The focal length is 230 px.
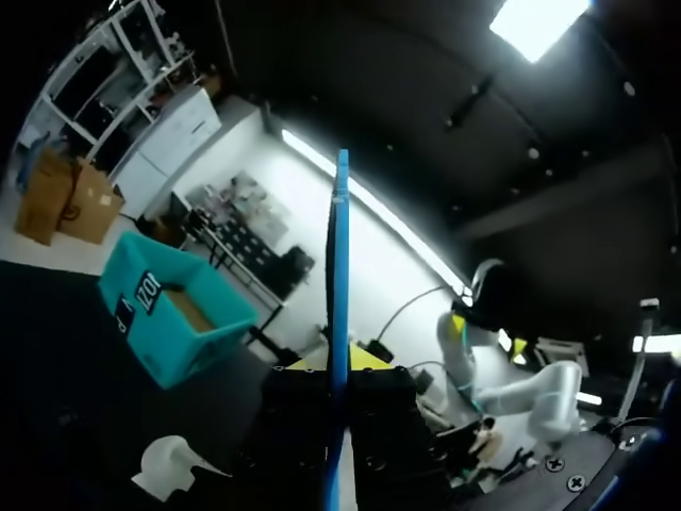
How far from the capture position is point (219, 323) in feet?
2.15

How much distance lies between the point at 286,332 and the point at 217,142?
293.2 cm

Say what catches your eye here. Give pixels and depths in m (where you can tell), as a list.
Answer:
- teal shoebox [169, 319]: 0.277 m
- insole [341, 308]
- shoe [176, 468]

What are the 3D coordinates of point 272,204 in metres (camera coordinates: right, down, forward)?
(-1.035, -0.851, 3.164)

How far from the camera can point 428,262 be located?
330.0cm

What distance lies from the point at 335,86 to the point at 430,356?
4240 mm

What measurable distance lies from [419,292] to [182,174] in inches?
154.40

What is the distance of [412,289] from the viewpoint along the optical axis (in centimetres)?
324.3

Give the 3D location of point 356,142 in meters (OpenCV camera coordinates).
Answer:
(0.225, -1.861, 3.132)

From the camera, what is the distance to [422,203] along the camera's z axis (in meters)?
3.14

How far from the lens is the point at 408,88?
185.0 cm

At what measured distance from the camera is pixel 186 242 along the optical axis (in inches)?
97.73

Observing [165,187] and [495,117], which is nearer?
[495,117]

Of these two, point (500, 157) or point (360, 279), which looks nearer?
point (500, 157)

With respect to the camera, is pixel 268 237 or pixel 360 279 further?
pixel 360 279

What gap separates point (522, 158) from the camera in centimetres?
153.1

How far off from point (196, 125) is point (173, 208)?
1.28 metres

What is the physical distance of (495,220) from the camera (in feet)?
7.08
